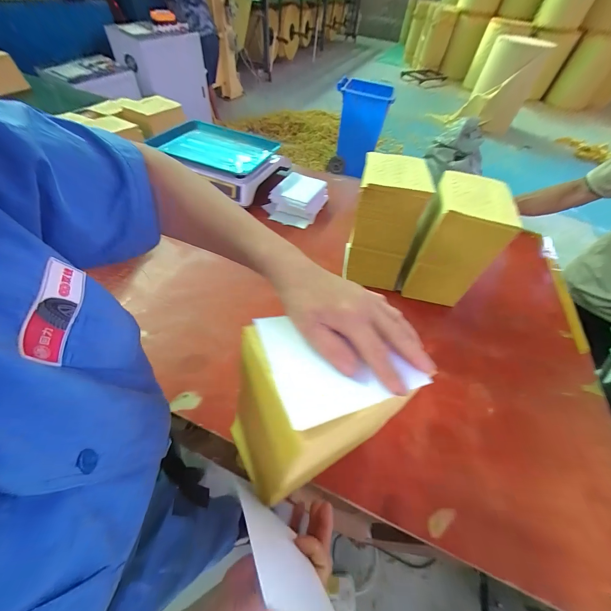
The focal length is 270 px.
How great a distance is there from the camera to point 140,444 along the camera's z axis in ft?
0.772

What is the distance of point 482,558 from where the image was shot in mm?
330

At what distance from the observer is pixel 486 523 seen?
35.4 cm

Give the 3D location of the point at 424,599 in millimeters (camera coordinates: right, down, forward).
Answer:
(407, 1005, 910)

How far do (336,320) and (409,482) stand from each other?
0.296 m

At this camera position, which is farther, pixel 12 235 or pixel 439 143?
pixel 439 143

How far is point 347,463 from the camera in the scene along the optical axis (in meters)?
0.383

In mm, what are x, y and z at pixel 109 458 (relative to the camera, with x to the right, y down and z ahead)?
(-153, 119, 207)

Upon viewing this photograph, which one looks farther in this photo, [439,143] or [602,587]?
[439,143]

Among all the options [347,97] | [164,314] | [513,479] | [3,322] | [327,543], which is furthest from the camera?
[347,97]

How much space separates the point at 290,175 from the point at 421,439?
0.785m

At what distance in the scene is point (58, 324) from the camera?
0.194 meters

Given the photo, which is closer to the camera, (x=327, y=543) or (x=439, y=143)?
(x=327, y=543)

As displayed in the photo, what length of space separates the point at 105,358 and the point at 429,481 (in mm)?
433

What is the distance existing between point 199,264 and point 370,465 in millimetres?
542

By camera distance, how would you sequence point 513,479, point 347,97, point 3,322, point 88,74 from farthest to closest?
point 347,97 → point 88,74 → point 513,479 → point 3,322

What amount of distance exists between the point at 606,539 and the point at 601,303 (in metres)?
0.866

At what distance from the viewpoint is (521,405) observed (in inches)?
18.23

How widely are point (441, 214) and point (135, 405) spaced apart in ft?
1.647

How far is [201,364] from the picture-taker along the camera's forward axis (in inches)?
18.48

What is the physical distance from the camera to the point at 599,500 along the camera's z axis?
0.382 metres

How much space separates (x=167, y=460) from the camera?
38.9 centimetres

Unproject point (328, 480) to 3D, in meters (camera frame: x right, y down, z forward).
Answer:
(0.032, 0.245, 0.372)
